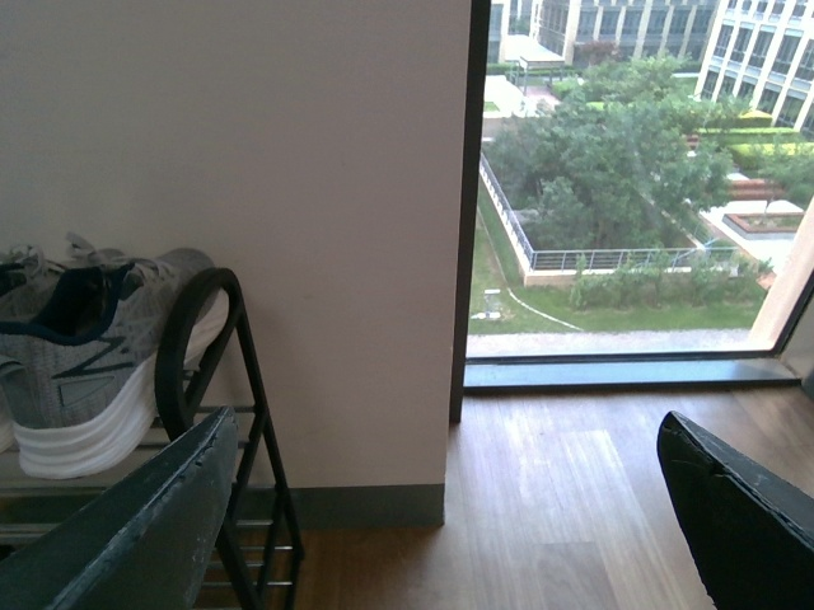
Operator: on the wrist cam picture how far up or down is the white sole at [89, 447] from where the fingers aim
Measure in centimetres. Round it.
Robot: Down 19 cm.
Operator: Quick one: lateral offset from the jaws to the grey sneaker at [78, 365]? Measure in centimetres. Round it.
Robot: Left 23 cm.
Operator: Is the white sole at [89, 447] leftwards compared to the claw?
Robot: Yes.
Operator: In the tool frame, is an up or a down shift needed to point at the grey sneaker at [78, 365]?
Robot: Down.
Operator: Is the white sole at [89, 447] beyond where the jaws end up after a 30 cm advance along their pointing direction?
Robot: No.
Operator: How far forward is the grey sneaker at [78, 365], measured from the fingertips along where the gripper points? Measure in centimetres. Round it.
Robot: ~19 cm.
